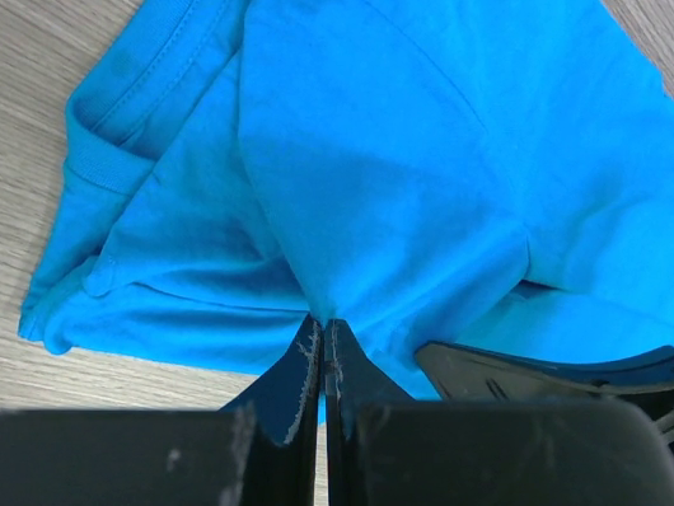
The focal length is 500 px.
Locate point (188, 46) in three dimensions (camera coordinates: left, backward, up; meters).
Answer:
(0.051, -0.173, 0.071)

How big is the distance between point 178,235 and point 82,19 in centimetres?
7.8

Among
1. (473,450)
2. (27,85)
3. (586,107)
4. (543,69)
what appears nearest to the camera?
(473,450)

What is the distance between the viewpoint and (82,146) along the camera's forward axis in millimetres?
164

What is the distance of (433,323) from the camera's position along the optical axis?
25.9 cm

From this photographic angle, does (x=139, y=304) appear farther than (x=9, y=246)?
Yes

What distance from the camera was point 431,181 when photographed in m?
0.238

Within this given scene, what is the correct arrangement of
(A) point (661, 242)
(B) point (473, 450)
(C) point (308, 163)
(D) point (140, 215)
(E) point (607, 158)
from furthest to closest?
(A) point (661, 242) → (E) point (607, 158) → (C) point (308, 163) → (D) point (140, 215) → (B) point (473, 450)

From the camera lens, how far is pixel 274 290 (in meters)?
0.217

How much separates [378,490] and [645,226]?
36.3cm

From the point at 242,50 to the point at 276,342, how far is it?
12.5 centimetres

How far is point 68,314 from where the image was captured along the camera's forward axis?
0.184m

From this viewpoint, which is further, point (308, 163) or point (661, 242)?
point (661, 242)

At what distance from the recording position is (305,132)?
0.663ft

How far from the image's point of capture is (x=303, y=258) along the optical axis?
213 mm

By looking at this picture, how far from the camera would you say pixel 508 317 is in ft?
1.010

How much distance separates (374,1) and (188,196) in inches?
4.08

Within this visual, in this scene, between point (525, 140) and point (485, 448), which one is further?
point (525, 140)

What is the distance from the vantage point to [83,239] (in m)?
0.181

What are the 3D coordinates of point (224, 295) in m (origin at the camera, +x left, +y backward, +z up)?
(0.047, -0.209, -0.018)

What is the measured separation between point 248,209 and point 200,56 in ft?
0.197

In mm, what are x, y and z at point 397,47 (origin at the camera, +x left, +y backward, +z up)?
(-25, -206, 84)

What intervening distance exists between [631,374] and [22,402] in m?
0.256
